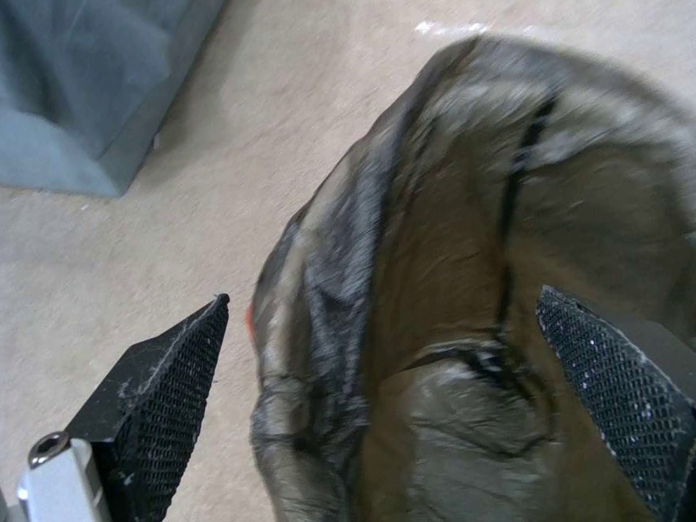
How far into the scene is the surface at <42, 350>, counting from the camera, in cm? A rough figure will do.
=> 50 cm
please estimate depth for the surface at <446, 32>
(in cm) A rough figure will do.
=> 69 cm
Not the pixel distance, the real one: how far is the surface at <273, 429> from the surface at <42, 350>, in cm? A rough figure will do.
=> 51 cm
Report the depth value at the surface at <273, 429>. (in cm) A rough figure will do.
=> 16 cm
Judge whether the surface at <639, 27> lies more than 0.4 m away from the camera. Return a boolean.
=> true
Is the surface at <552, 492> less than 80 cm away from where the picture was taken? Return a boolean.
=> true
